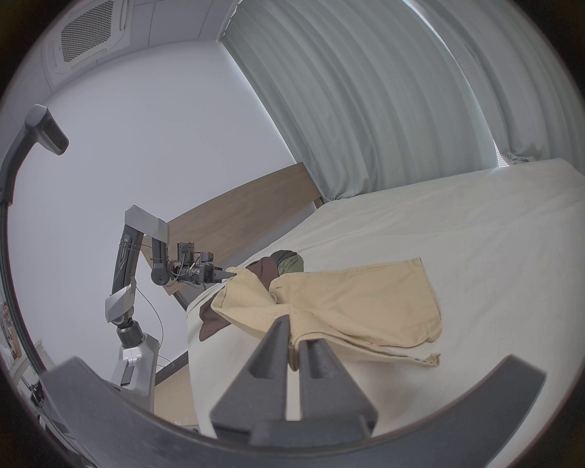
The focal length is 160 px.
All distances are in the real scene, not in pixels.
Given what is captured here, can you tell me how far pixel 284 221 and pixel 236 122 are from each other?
0.992 m

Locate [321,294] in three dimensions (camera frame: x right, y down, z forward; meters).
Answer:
(0.079, 0.156, 0.391)

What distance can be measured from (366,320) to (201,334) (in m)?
0.557

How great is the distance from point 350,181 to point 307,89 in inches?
33.64

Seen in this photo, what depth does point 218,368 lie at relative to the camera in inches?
12.58

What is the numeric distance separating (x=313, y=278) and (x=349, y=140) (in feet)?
3.602

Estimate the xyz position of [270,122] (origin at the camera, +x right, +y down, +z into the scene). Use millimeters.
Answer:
(-211, -1103, 1357)

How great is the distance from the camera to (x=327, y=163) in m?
1.307

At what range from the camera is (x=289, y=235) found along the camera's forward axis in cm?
110.9

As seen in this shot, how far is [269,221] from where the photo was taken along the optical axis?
1222 millimetres

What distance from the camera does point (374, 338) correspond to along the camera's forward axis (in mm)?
222

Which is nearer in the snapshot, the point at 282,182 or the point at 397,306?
the point at 397,306

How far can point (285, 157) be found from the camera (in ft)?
4.712

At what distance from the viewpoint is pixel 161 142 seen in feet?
2.756

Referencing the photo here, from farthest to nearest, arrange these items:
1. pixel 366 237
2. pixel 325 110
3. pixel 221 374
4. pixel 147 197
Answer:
pixel 325 110 → pixel 147 197 → pixel 366 237 → pixel 221 374

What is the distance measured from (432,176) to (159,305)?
1.978 metres

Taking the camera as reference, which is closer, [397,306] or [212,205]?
[397,306]

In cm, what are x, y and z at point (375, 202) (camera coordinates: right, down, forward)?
(52.2, -19.6, 89.5)

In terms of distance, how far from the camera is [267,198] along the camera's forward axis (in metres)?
1.241

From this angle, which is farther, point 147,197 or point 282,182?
point 282,182

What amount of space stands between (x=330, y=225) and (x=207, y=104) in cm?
143.1

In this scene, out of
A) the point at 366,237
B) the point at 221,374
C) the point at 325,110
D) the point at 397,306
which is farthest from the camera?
the point at 325,110

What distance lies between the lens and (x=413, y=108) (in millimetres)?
631
